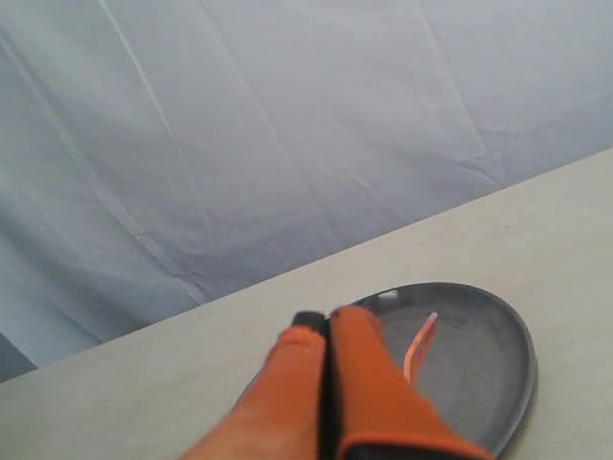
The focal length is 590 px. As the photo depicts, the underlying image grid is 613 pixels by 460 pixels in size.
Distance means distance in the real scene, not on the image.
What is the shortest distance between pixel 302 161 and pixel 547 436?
53.8cm

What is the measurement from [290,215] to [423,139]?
0.748ft

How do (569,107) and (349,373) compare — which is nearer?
(349,373)

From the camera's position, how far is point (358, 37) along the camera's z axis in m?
0.72

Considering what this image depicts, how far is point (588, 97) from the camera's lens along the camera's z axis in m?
0.70

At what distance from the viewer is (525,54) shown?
69.3cm

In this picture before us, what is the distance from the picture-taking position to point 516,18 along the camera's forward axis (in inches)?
26.52

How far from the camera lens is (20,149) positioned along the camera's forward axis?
2.975 feet

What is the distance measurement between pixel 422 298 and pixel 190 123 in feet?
1.46

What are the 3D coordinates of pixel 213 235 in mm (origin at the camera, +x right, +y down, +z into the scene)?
(-144, 8, 928)

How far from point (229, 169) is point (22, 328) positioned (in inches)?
22.27

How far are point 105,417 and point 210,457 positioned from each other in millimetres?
661

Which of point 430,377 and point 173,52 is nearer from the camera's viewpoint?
point 430,377

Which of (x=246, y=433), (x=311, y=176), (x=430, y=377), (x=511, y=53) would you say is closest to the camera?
(x=246, y=433)

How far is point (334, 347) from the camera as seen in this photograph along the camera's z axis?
0.323ft

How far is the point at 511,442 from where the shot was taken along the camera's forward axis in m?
0.36

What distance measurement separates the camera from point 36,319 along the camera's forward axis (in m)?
1.12

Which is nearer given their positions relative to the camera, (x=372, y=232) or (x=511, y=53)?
(x=511, y=53)

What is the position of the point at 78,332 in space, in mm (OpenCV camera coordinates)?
(-417, 186, 1123)

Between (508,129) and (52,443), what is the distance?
651mm

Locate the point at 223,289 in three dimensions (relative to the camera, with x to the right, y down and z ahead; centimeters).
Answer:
(-13.6, 9.7, 98.4)

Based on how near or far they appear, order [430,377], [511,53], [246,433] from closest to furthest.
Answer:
1. [246,433]
2. [430,377]
3. [511,53]

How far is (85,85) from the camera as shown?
825 mm
